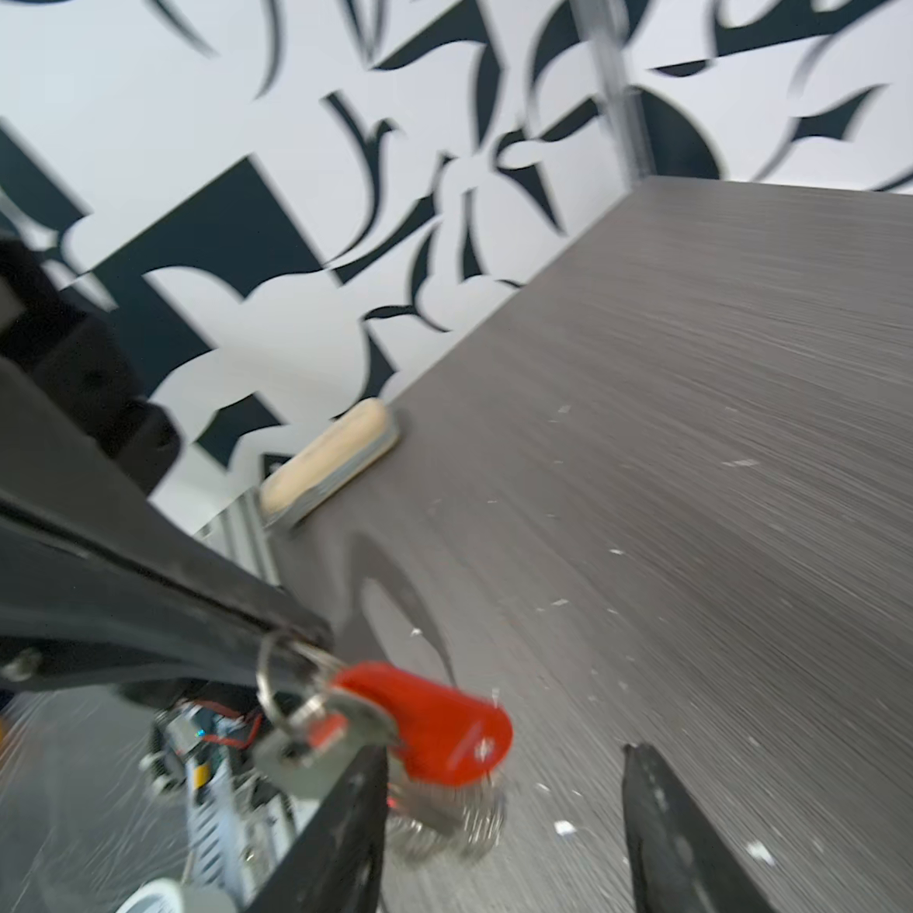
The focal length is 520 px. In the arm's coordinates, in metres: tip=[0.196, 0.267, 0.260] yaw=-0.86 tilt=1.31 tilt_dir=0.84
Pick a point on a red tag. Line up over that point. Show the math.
Red tag: pixel (435, 727)
Spot straight below the gripper: below the image
Offset right in the image: about -0.019 m
Offset up in the image: about 0.012 m
Image right, in the arm's axes = (cos(yaw), sin(yaw)) = (cos(-0.86), sin(-0.86)) = (0.652, -0.758)
Image up, in the arm's axes = (-sin(yaw), cos(yaw)) = (0.758, 0.652)
Move = offset right * image right + offset up * image up = -0.019 * (0.652, -0.758) + 0.012 * (0.758, 0.652) = (-0.003, 0.022) m
Goal = tip + move = (0.196, 0.267) + (-0.003, 0.022) = (0.193, 0.289) m
Length of the move = sqrt((-0.003)^2 + 0.022^2) = 0.022 m
Already lined up (within 0.02 m)? 0.022 >= 0.02, so no
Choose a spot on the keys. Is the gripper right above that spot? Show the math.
Keys: pixel (314, 730)
Spot straight below the gripper: below the image
Offset right in the image: about -0.033 m
Offset up in the image: about 0.007 m
Image right, in the arm's axes = (cos(yaw), sin(yaw)) = (cos(-0.86), sin(-0.86)) = (0.652, -0.758)
Image up, in the arm's axes = (-sin(yaw), cos(yaw)) = (0.758, 0.652)
Move = offset right * image right + offset up * image up = -0.033 * (0.652, -0.758) + 0.007 * (0.758, 0.652) = (-0.016, 0.030) m
Goal = tip + move = (0.196, 0.267) + (-0.016, 0.030) = (0.180, 0.297) m
Length of the move = sqrt((-0.016)^2 + 0.030^2) = 0.034 m
Lined up (within 0.02 m)? 0.034 >= 0.02, so no
